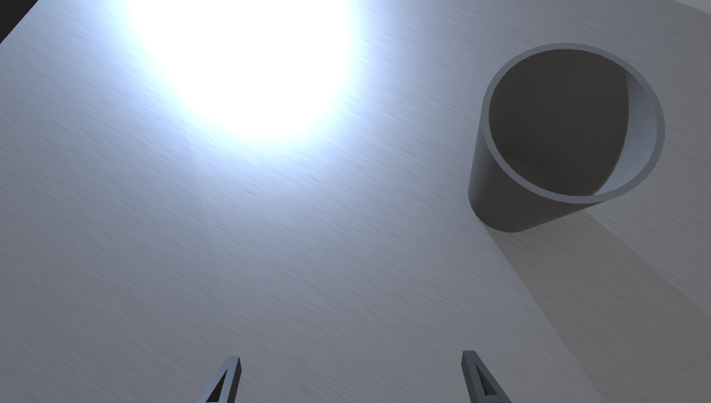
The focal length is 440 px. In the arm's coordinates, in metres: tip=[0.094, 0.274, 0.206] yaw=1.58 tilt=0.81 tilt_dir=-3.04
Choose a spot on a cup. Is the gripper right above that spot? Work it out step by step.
Cup: pixel (562, 135)
Spot straight below the gripper: (374, 343)
Gap right in the image ≈ 0.108 m
Gap up in the image ≈ 0.107 m
Image right, in the arm's axes = (cos(yaw), sin(yaw)) = (cos(1.58), sin(1.58)) = (-0.009, 1.000)
Image up, in the arm's axes = (-sin(yaw), cos(yaw)) = (-1.000, -0.009)
Move = gap right · image right + gap up · image up = 0.108 · (-0.009, 1.000) + 0.107 · (-1.000, -0.009) = (-0.108, 0.107) m
Target = tip + move = (0.094, 0.274) + (-0.108, 0.107) = (-0.014, 0.381) m
Distance to move = √((-0.108)² + 0.107²) = 0.152 m
Lined up (within 0.02 m)? 0.152 ≥ 0.02, so no
